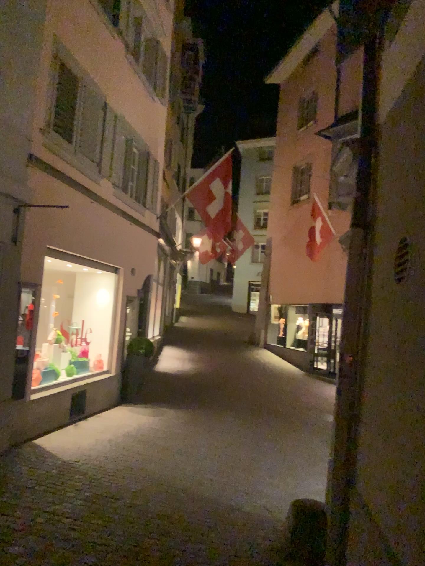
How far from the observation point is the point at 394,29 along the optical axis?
9.66 feet

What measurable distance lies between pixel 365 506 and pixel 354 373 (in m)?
0.96

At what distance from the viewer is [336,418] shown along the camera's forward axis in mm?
3467

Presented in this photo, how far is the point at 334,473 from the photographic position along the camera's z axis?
135 inches

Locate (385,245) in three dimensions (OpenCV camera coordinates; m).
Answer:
(1.12, -0.20, 3.04)

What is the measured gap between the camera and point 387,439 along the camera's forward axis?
8.24 ft

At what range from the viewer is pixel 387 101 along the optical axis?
9.97ft

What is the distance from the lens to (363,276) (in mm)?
3240

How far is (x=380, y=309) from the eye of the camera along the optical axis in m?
2.89

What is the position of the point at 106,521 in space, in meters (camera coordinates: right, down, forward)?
(-0.92, 2.13, 4.09)

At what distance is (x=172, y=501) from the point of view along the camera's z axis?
4.68 metres

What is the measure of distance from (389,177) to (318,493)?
3410 millimetres

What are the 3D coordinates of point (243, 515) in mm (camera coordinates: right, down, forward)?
(304, 2280, 4488)

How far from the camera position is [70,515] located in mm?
4117
